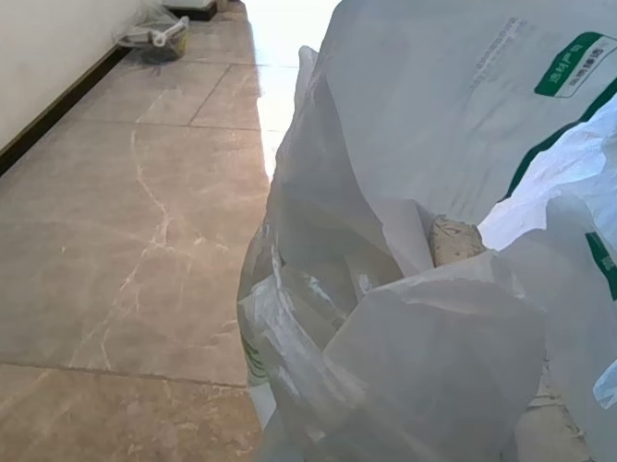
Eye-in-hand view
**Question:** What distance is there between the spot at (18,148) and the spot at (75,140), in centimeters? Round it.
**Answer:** 14 centimeters

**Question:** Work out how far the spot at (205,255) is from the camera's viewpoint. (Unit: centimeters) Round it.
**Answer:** 125 centimeters

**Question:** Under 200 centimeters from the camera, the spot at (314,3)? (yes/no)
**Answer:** no

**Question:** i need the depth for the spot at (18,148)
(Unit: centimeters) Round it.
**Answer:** 160 centimeters

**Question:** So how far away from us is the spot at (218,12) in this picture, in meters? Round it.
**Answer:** 2.39 meters

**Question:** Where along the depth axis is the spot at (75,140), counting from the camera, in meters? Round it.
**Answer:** 1.66 meters

